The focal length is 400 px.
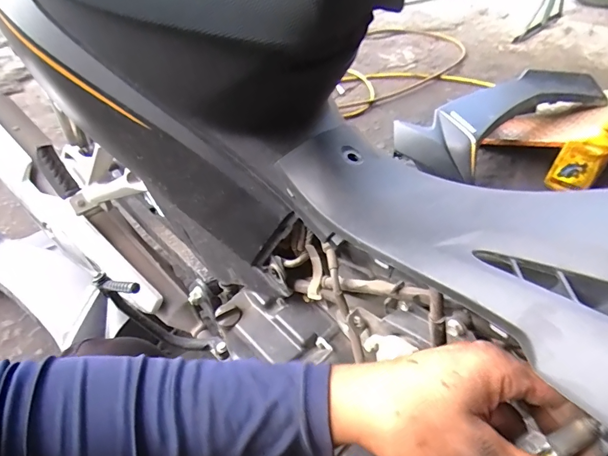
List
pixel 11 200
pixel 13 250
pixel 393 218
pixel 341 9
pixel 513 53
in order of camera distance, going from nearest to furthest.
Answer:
1. pixel 341 9
2. pixel 393 218
3. pixel 13 250
4. pixel 11 200
5. pixel 513 53

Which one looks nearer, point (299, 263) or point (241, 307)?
point (299, 263)

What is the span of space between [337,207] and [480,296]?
139mm

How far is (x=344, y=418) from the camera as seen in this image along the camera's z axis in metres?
0.205

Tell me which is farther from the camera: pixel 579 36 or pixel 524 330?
pixel 579 36

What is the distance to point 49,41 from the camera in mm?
392

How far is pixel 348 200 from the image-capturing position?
0.333 meters

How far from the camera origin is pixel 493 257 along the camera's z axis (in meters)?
0.241

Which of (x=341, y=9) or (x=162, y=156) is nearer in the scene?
(x=341, y=9)

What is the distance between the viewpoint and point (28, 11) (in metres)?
0.366

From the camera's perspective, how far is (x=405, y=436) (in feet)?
0.644

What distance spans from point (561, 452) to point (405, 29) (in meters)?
2.312

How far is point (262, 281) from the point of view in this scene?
1.443 feet

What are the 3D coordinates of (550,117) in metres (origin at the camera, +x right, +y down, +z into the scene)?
(0.798, -0.355, 1.334)

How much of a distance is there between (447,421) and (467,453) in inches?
0.66

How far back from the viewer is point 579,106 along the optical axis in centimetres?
129.6

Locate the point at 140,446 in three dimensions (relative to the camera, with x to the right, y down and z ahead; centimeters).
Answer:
(-9.8, 13.1, 22.9)

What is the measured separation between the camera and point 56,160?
56.1 centimetres

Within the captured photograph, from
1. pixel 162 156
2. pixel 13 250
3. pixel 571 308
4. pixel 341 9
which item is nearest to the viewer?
pixel 571 308

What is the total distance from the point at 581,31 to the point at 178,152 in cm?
242.8

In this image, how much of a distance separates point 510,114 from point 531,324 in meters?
1.128

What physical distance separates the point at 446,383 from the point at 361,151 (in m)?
0.215

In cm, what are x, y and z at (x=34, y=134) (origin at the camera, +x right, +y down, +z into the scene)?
(-46.5, -16.0, 66.2)
